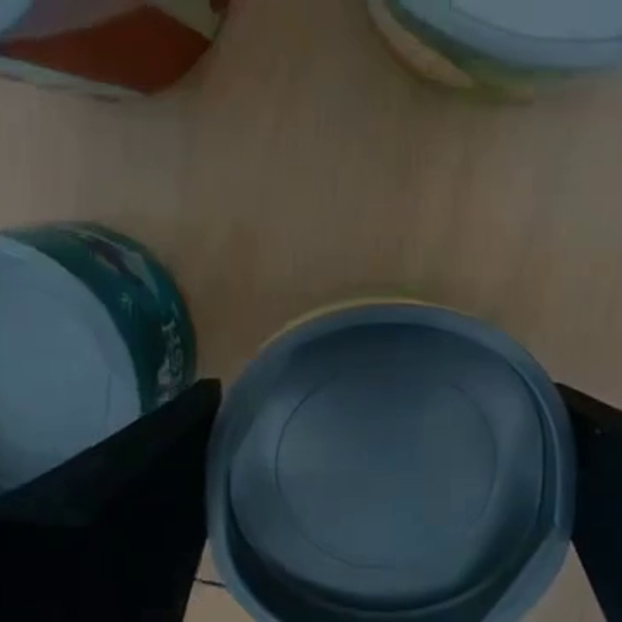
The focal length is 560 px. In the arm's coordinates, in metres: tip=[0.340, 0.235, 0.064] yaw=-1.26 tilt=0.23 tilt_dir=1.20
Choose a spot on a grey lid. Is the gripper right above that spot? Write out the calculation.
Grey lid: pixel (382, 458)
Going straight down, the gripper lands at: (395, 413)
Offset right in the picture ≈ -0.001 m
Offset up in the picture ≈ -0.005 m
Picture right, in the arm's axes = (cos(yaw), sin(yaw)) = (cos(-1.26), sin(-1.26)) = (0.306, -0.952)
Picture up, in the arm's axes = (-sin(yaw), cos(yaw)) = (0.952, 0.306)
Move = offset right × picture right + offset up × picture up = -0.001 × (0.306, -0.952) + (-0.005) × (0.952, 0.306) = (-0.005, -0.001) m
New position = tip + move = (0.340, 0.235) + (-0.005, -0.001) = (0.335, 0.234) m
Distance to move = √((-0.005)² + (-0.001)²) = 0.005 m
Lined up (within 0.02 m)? 0.005 < 0.02, so yes
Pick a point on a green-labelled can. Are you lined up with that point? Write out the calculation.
Green-labelled can: pixel (14, 374)
Going straight down, the gripper lands at: (395, 413)
Offset right in the picture ≈ -0.081 m
Offset up in the picture ≈ 0.004 m
Picture right, in the arm's axes = (cos(yaw), sin(yaw)) = (cos(-1.26), sin(-1.26)) = (0.306, -0.952)
Picture up, in the arm's axes = (-sin(yaw), cos(yaw)) = (0.952, 0.306)
Move = offset right × picture right + offset up × picture up = -0.081 × (0.306, -0.952) + 0.004 × (0.952, 0.306) = (-0.021, 0.078) m
New position = tip + move = (0.340, 0.235) + (-0.021, 0.078) = (0.319, 0.313) m
Distance to move = √((-0.021)² + 0.078²) = 0.081 m
Lined up (within 0.02 m)? 0.081 ≥ 0.02, so no
